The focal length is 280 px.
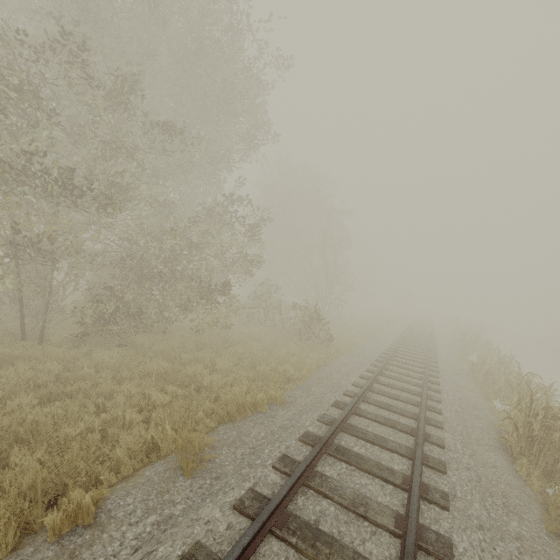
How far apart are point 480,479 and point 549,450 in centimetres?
214

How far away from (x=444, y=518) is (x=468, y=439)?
3.61 metres

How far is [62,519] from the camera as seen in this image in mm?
3115

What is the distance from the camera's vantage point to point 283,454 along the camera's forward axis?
4766 millimetres

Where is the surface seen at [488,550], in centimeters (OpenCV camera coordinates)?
(275, 356, 369)

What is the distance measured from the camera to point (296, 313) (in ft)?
52.0

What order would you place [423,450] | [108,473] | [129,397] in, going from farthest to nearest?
1. [129,397]
2. [423,450]
3. [108,473]

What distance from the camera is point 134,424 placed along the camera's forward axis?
5.72 m

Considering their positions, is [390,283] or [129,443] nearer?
[129,443]

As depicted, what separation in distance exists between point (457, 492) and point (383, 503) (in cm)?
149

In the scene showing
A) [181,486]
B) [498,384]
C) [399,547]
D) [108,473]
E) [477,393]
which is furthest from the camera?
[498,384]

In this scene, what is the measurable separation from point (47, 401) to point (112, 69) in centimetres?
970

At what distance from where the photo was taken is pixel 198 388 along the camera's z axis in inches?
332

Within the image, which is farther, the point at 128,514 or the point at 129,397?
the point at 129,397

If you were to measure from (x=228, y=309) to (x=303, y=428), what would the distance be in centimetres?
678

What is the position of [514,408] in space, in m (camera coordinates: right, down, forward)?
(5.28, 2.88, 6.29)

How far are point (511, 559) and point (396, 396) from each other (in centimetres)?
464

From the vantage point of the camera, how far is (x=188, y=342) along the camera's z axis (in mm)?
11977

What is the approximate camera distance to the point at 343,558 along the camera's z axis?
3115 mm

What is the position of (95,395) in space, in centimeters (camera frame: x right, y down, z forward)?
(-453, 283, 688)

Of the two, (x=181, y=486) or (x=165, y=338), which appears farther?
(x=165, y=338)

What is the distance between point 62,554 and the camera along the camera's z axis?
2896 mm

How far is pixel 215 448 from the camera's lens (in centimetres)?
496
